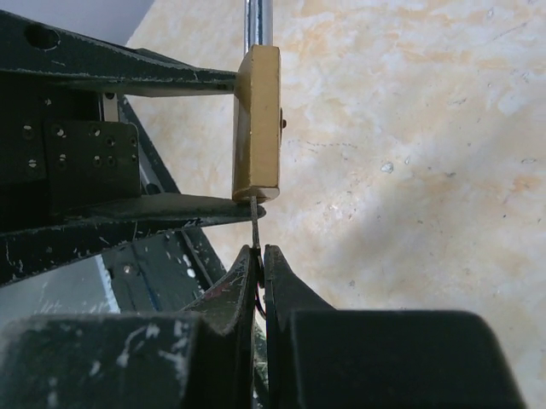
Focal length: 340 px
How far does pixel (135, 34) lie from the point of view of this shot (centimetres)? around 55.6 centimetres
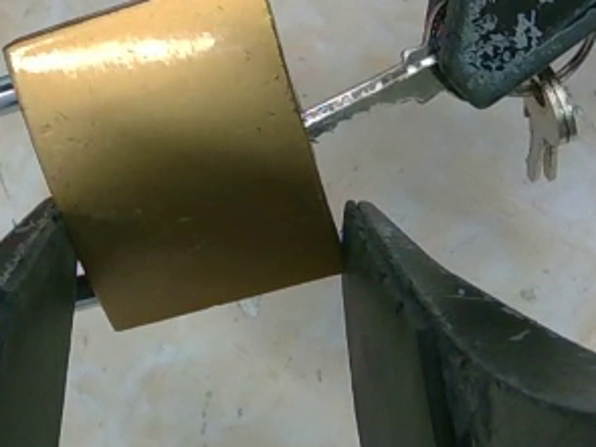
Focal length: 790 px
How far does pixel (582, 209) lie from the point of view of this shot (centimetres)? around 26.6 centimetres
